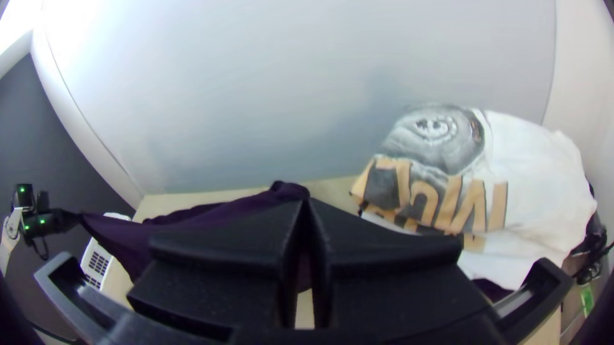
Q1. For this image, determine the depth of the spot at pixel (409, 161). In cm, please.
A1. 22.4

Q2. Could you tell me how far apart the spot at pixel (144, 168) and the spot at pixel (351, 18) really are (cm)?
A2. 105.1

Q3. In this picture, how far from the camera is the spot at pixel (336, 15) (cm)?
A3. 36.5

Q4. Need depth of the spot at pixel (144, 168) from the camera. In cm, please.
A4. 83.9

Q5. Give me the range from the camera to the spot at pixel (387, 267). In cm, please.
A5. 3.7

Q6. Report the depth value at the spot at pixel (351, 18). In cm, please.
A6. 36.5

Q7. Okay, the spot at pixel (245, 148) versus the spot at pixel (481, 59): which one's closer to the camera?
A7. spot at pixel (481, 59)

